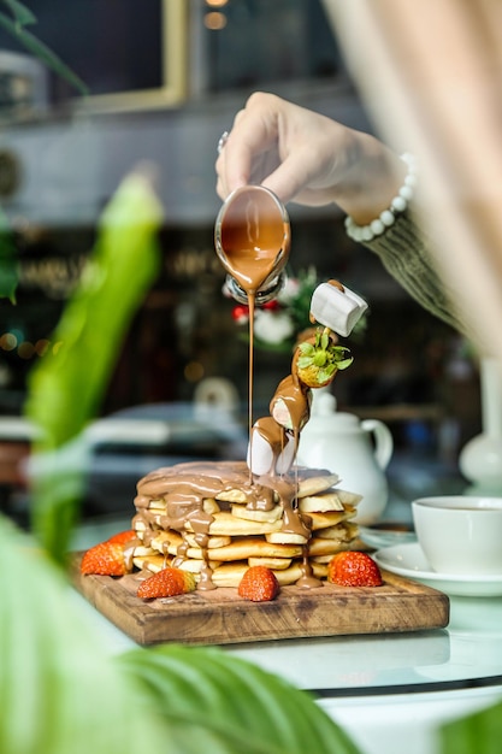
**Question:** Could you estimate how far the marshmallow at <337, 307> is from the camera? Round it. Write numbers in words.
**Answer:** One hundred four centimetres

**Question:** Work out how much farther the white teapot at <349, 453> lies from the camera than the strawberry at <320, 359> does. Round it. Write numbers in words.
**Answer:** Seventeen centimetres

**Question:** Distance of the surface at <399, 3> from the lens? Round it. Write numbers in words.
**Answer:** Sixty-eight centimetres

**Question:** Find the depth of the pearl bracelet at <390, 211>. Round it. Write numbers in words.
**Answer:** One hundred twenty-three centimetres

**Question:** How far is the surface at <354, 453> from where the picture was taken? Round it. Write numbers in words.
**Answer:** One hundred twenty-five centimetres

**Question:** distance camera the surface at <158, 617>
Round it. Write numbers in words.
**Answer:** Ninety-seven centimetres

